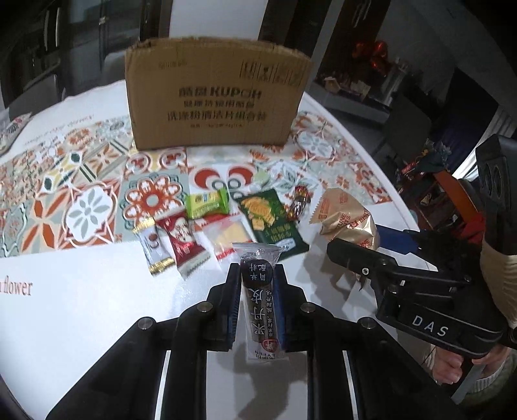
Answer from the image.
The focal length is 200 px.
Q: In normalised coordinates running from -1 at the right edge to +1 at the left edge, is the gold-edged candy @ (152,246)'s horizontal coordinate positive or negative?
A: Positive.
Q: Rotate the picture so its right edge becomes the top. Is the gold-edged candy @ (152,246) now above or below the long dark snack bar?
A: Below.
Q: Rotate the picture so its right edge becomes the top. Is the red pack @ (183,239) now below or above the green cracker pack @ (271,223)?
A: Below.
Q: Scanning the photo from top to bottom, do you reach the green cracker pack @ (271,223) after the long dark snack bar?
A: No.
Q: From the camera's view, which way should the green cracker pack @ (271,223) not be slid if it is meant to get closer to the red pack @ (183,239) sideways: right or left?
A: Right.
